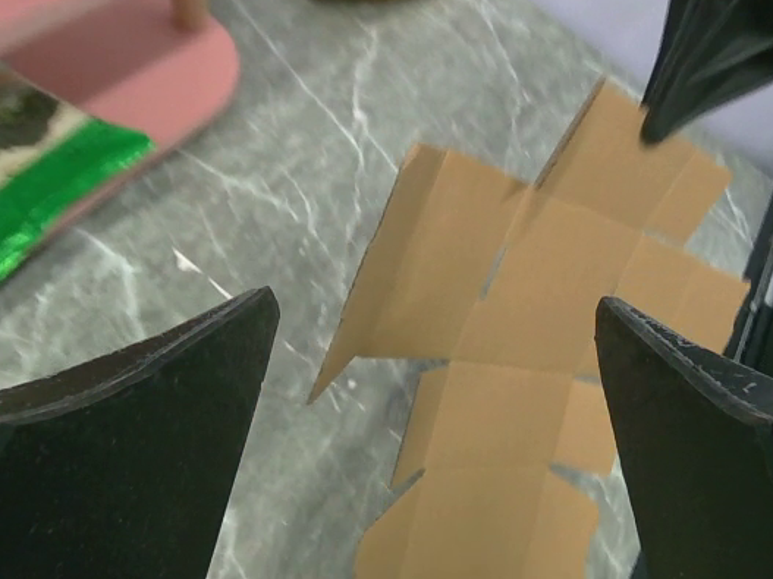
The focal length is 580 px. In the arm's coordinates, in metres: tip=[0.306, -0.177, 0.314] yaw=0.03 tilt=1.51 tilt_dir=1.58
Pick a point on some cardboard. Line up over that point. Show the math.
Cardboard: at (484, 273)
Spot straight below the gripper: (318, 513)
Gap right in the image ≈ 0.050 m
Gap up in the image ≈ 0.081 m
Image right, in the arm's axes = (cos(yaw), sin(yaw)) = (cos(0.03), sin(0.03)) = (1.000, 0.030)
Image up, in the arm's axes = (-sin(yaw), cos(yaw)) = (-0.030, 1.000)
Move = gap right · image right + gap up · image up = 0.050 · (1.000, 0.030) + 0.081 · (-0.030, 1.000) = (0.048, 0.083) m
Goal = tip + move = (0.306, -0.177) + (0.048, 0.083) = (0.354, -0.094) m
Distance to move = √(0.048² + 0.083²) = 0.096 m
Lined up already (within 0.02 m)? 0.096 ≥ 0.02, so no
